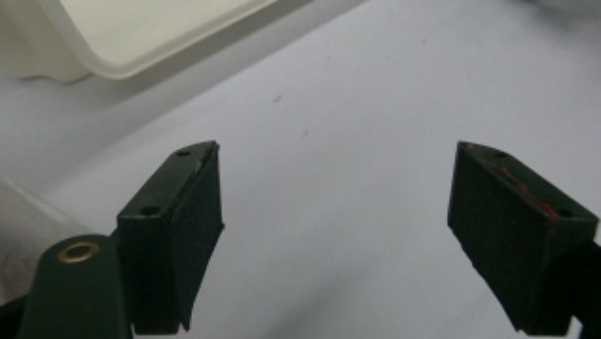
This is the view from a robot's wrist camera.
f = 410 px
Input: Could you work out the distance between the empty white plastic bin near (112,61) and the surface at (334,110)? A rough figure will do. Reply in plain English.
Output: It comes to 9 centimeters.
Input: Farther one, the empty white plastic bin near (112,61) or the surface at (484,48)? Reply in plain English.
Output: the surface at (484,48)
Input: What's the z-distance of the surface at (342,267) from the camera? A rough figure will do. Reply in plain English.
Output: Estimated at 15 centimeters.
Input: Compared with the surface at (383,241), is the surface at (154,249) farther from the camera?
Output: No.
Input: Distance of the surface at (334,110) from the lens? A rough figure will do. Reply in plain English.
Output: I'd estimate 19 centimeters.
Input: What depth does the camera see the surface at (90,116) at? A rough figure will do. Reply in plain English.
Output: About 18 centimeters.
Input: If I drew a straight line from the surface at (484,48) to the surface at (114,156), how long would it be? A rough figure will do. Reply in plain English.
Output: I get 19 centimeters.
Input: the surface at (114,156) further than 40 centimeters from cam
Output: No.
